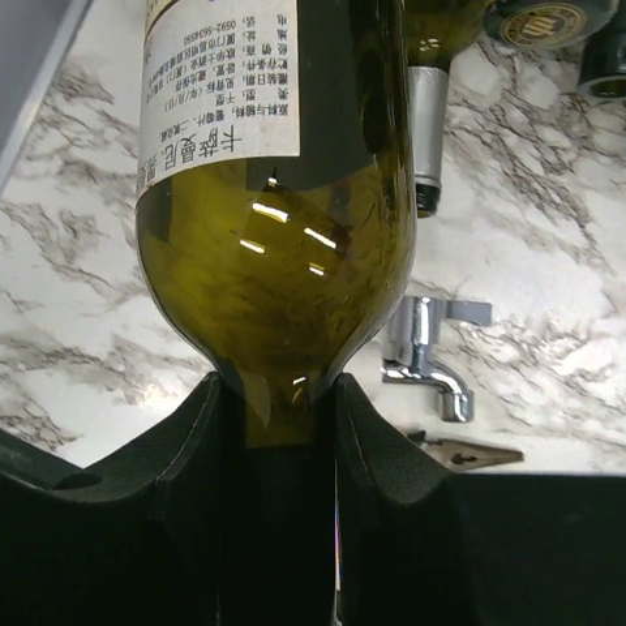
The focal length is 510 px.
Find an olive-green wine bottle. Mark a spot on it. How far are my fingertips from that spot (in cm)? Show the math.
Where the fingertips would meet: at (283, 384), depth ≈ 14.9 cm
Olive-green wine bottle: at (278, 211), depth ≈ 10.5 cm
Ahead = object depth − fingertip depth = 10.5 − 14.9 = -4.4 cm
Right of the fingertips ≈ 0.1 cm
Down from the fingertips ≈ -4.1 cm
Straight-line distance = √(ahead² + right² + down²) = √((-4.4)² + 0.1² + (-4.1)²) = 6.0 cm
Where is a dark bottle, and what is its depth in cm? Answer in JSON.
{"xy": [532, 25], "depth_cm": 23.5}
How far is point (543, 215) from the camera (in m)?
0.34
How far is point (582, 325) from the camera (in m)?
0.34
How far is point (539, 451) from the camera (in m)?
0.34
